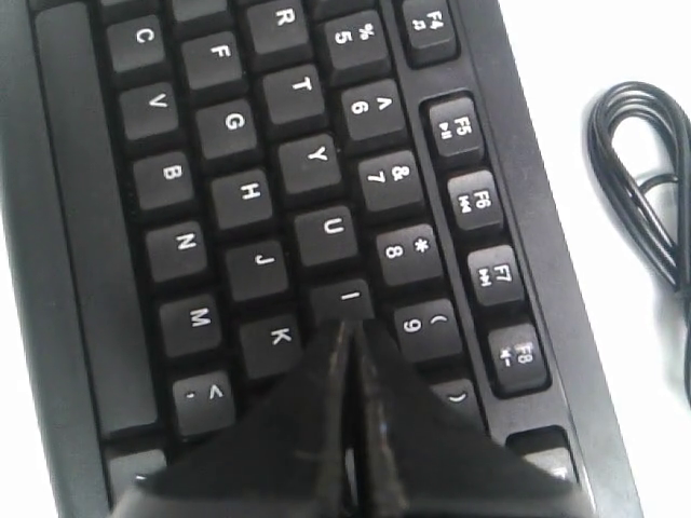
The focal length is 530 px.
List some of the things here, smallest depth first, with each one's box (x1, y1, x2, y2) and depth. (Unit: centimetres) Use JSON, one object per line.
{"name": "black keyboard", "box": [0, 0, 640, 518], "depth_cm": 13.7}
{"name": "coiled black cable", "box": [587, 82, 691, 405], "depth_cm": 14.6}

